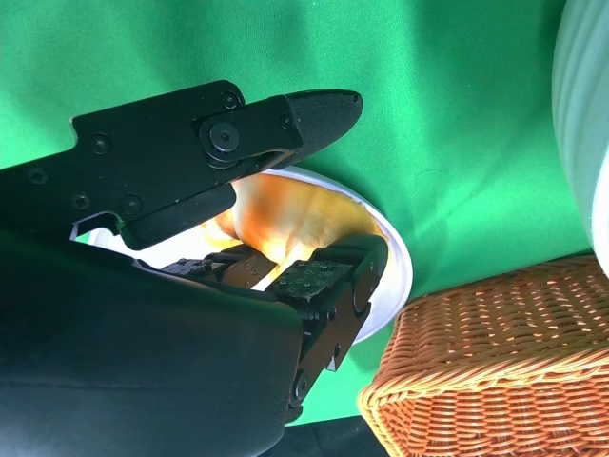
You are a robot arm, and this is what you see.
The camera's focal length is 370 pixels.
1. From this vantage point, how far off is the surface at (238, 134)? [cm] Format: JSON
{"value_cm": 8.2}
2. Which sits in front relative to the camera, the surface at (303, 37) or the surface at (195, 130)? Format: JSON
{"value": "surface at (195, 130)"}
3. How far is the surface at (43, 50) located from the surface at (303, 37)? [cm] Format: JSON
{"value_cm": 10.8}
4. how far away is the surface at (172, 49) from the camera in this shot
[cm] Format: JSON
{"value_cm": 15.2}
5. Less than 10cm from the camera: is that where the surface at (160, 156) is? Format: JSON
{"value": true}
